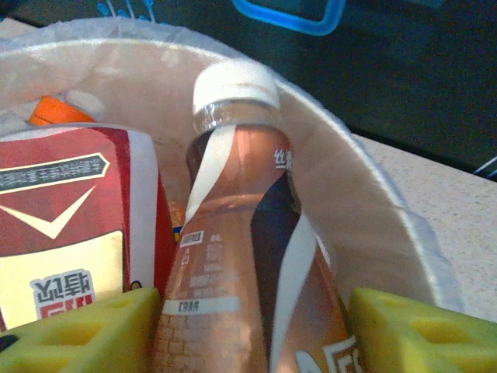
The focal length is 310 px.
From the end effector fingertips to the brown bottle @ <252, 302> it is 26 mm.
